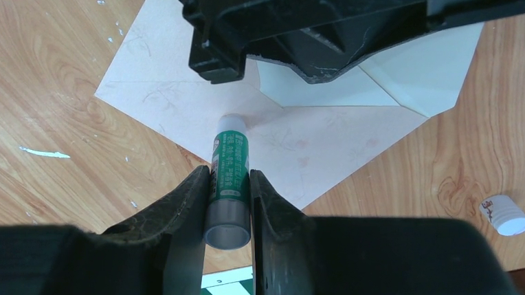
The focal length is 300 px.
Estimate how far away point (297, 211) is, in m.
0.090
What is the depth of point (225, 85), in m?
0.164
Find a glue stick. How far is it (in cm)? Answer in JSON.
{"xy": [226, 227], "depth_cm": 11.8}
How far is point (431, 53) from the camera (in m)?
0.149
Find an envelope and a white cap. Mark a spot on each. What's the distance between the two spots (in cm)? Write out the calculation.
Envelope: at (324, 126), depth ~ 17.8 cm
White cap: at (510, 221), depth ~ 19.5 cm
Offset across the image ~ 14.4 cm
Depth offset = 19.5 - 17.8 = 1.7 cm
Total distance = sqrt(offset across the image**2 + depth offset**2) = sqrt(14.4**2 + 1.7**2) = 14.5 cm
